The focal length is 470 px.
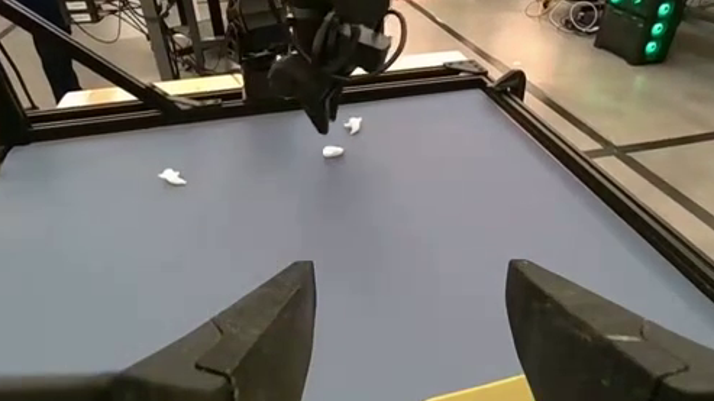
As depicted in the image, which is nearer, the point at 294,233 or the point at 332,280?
the point at 332,280

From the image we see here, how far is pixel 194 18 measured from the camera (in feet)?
9.097

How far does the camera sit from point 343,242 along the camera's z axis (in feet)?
1.605

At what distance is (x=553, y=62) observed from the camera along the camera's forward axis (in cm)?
306.9

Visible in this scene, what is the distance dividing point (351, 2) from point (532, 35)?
11.447 ft

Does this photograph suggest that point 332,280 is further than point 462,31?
No

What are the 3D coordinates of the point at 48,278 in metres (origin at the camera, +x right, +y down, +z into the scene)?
(-0.302, 0.077, 0.464)

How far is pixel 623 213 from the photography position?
1.635ft

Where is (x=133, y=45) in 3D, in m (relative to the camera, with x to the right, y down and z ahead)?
(-1.316, -0.916, 2.814)

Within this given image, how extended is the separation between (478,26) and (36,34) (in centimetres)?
355.8

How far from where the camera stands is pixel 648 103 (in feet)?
8.363

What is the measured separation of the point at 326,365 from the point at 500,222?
0.814 feet

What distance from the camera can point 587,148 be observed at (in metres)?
2.190

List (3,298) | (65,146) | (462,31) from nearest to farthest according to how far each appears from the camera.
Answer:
(3,298) < (65,146) < (462,31)

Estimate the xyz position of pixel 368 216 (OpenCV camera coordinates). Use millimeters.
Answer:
(13, 18, 521)

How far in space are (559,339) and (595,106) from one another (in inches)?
110.97

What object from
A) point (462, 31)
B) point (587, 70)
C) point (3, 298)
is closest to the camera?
point (3, 298)

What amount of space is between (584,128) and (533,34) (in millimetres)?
1502

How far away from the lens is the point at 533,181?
0.564 meters

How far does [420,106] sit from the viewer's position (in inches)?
29.17

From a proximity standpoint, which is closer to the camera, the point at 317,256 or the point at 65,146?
the point at 317,256

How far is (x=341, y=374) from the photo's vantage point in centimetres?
36.5

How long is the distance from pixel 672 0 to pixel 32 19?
3.355 m
